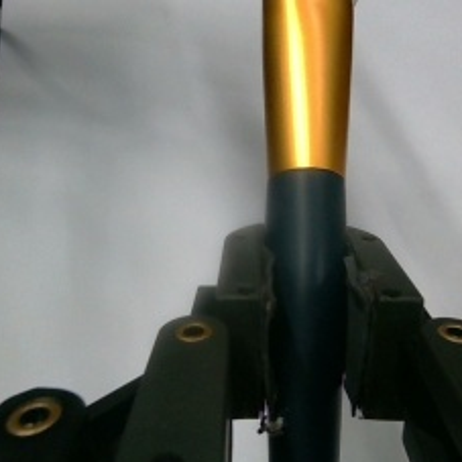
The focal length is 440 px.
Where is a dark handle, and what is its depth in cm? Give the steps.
Location: (308, 306)
Edges: (267, 244), (344, 244)
Size in pixels = 344 - 267 = 77 px
Physical size ~ 1.7 cm
Distance from the camera = focal length * physical size / size in pixels = 440 * 1.7 / 77 = 9.7 cm
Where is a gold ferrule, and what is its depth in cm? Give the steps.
Location: (308, 84)
Edges: (265, 87), (349, 87)
Size in pixels = 349 - 265 = 84 px
Physical size ~ 1.9 cm
Distance from the camera = focal length * physical size / size in pixels = 440 * 1.9 / 84 = 10.0 cm
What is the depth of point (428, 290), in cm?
26.4
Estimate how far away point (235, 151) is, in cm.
31.5
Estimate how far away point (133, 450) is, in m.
0.050
